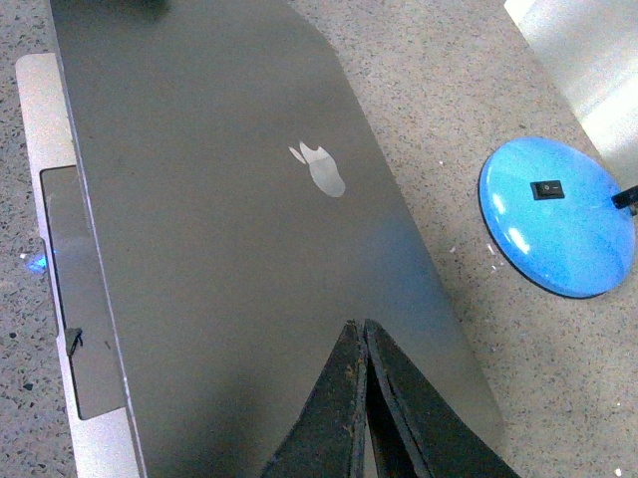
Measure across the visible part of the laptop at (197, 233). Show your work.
Physical size ≈ 21.6 cm
Opposite edges: (47, 255), (404, 204)
Apparent size = √((404 - 47)² + (255 - 204)²) = 361 px
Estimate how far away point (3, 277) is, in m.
0.20
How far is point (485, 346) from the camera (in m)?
0.26
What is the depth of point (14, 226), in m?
0.21
